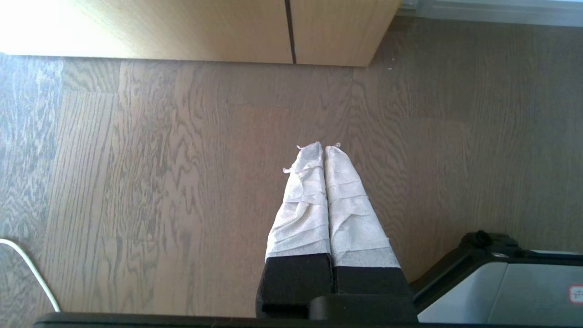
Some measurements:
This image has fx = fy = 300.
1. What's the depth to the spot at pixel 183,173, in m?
0.635 meters
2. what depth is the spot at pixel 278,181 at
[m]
0.628 meters
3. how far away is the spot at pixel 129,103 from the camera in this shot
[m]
0.646 meters
